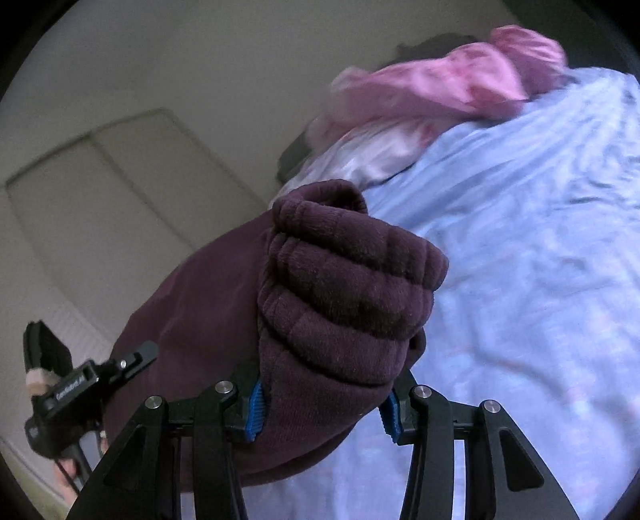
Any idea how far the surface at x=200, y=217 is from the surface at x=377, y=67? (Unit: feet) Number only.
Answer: 5.7
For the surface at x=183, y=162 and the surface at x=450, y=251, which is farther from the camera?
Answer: surface at x=183, y=162
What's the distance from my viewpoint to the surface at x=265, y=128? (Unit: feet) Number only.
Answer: 5.9
